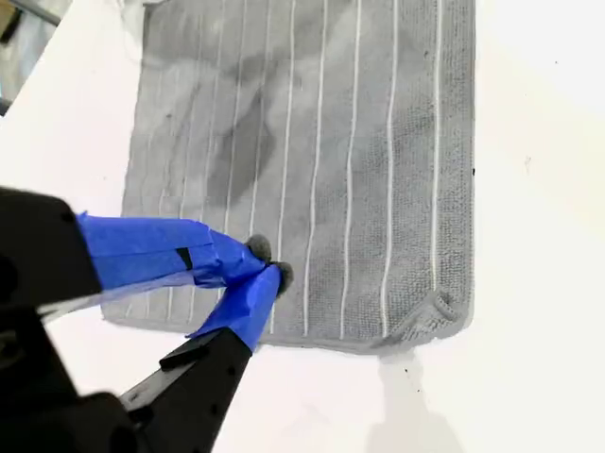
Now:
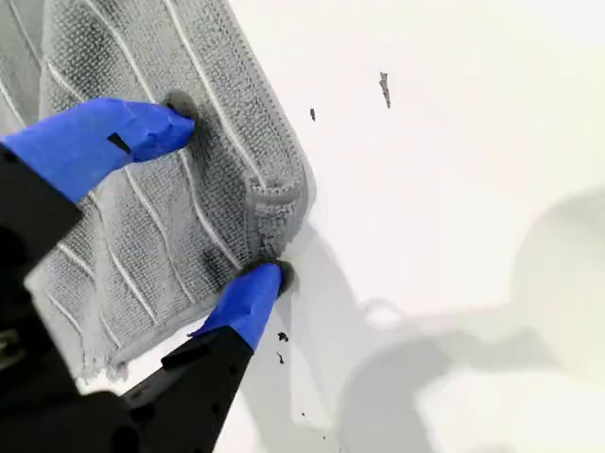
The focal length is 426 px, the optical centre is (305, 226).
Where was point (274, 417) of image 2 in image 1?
[377, 393]
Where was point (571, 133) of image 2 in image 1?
out of view
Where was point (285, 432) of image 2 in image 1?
[383, 407]
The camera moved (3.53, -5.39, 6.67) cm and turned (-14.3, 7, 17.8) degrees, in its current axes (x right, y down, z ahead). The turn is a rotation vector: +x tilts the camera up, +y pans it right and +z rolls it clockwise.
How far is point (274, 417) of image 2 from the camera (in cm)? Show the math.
In image 1: (377, 393)
Lens distortion: small
Without the rotation = (377, 393) rotated by (14.3, -7, -17.8) degrees = (351, 259)
Shift in y = 259 - 417 = -158 px
Pixels from centre = 259 - 226 = 33 px
Depth = (focal length × move down - pixels from centre × move ahead) / shift = (426 × (-5.39) - 33 × 6.67) / (-158) = (-2296.14 - 220.11) / (-158) = -2516.25 / (-158) = 15.9 cm
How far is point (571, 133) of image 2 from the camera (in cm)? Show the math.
In image 1: out of view, so can't triangulate
Estimated depth ≈ 9.7 cm
